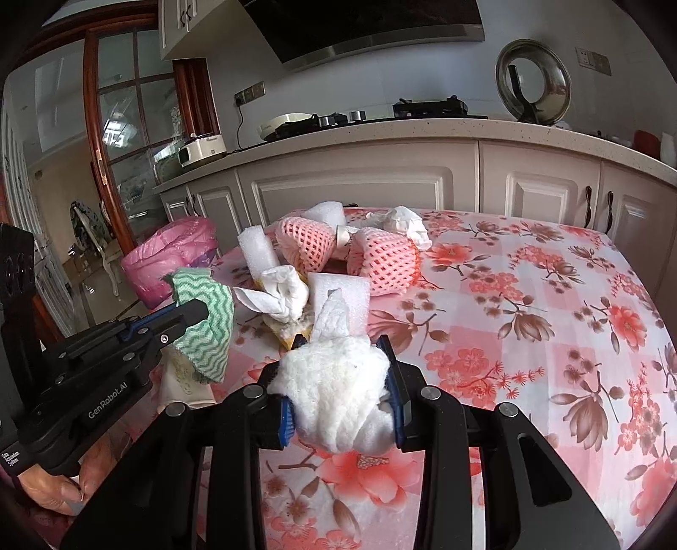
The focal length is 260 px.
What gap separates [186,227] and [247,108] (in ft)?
3.676

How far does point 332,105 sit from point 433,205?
86.6cm

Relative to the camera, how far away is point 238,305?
0.351 metres

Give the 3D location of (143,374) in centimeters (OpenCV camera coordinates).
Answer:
(-9.6, 4.6, 9.4)

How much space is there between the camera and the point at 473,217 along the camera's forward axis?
18.74 inches

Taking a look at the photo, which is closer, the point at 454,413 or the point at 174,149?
the point at 454,413

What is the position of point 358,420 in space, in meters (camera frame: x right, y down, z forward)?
(0.006, 0.044, 0.073)

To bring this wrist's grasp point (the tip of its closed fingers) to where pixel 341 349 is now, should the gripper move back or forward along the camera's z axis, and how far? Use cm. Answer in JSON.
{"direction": "back", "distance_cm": 4.1}

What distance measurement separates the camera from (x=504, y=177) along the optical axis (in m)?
0.442

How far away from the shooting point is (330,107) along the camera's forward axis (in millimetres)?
1062

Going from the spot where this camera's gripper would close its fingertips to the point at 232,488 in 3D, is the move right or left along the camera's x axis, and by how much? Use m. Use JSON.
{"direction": "left", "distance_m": 0.025}

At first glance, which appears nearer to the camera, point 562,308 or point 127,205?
point 562,308

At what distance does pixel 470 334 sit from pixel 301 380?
0.210 meters

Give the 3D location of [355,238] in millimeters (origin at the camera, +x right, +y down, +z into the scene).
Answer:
(18, -49, 310)

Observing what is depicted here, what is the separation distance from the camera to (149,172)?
1210 mm

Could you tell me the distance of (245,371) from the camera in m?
0.247

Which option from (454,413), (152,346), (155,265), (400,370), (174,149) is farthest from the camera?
(174,149)

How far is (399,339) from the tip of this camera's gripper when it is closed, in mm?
135

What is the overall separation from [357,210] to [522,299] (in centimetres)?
43.8

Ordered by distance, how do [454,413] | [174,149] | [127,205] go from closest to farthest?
[454,413] < [127,205] < [174,149]

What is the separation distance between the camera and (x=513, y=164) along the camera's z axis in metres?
0.415

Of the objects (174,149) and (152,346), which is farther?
(174,149)

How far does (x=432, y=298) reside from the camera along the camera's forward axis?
0.959ft

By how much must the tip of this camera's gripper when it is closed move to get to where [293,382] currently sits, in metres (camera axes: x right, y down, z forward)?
(-0.017, -0.002, -0.048)

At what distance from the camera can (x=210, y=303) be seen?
0.162 m

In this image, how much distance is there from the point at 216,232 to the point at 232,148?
29.84 inches

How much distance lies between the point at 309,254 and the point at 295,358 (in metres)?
0.253
